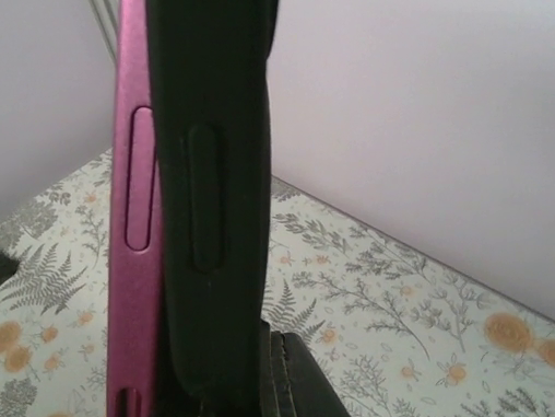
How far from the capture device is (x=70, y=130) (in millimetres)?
741

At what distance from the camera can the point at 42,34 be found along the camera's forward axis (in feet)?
2.120

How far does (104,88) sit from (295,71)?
408mm

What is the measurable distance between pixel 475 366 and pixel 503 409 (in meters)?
0.040

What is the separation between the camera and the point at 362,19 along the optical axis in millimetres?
397

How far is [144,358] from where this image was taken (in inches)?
2.42

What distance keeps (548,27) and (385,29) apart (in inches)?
4.76

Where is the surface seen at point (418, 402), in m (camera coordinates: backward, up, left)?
(-0.416, -0.166, -0.120)

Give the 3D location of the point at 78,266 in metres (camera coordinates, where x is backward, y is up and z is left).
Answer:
(-0.572, -0.073, 0.251)

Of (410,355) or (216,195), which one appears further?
(410,355)

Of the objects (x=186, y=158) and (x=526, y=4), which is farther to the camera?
(x=526, y=4)

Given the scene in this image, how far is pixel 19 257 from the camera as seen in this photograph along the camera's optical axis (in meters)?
0.595

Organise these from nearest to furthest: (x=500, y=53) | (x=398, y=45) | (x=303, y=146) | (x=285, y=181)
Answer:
(x=500, y=53)
(x=398, y=45)
(x=303, y=146)
(x=285, y=181)

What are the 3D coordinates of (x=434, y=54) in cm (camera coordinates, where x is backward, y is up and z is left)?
(-37.2, 12.0, -12.1)

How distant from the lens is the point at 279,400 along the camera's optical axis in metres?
0.068

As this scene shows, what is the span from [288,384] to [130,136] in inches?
1.70

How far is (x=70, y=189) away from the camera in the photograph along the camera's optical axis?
685mm

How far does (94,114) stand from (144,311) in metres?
0.780

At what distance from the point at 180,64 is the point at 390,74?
0.397 metres

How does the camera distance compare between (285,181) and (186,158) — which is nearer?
(186,158)

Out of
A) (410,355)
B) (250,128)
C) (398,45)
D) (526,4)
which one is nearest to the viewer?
(250,128)

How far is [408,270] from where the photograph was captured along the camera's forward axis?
0.513m

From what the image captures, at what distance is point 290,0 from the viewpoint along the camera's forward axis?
1.437 feet
